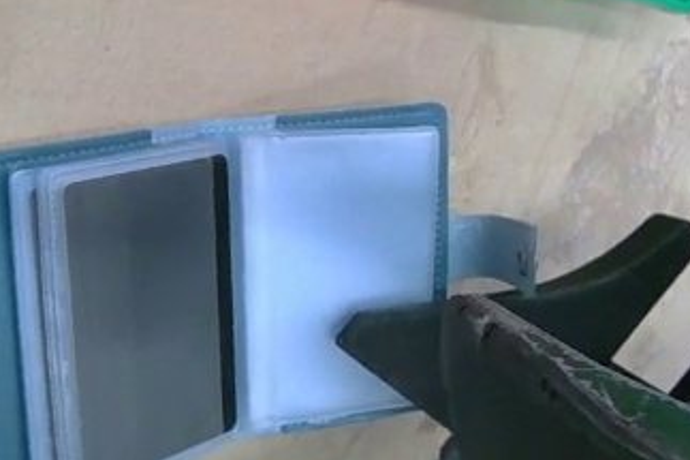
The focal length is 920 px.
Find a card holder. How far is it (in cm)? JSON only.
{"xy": [176, 251], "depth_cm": 25.9}
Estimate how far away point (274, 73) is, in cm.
28.8
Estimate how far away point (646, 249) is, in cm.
29.2
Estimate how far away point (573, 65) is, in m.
0.396
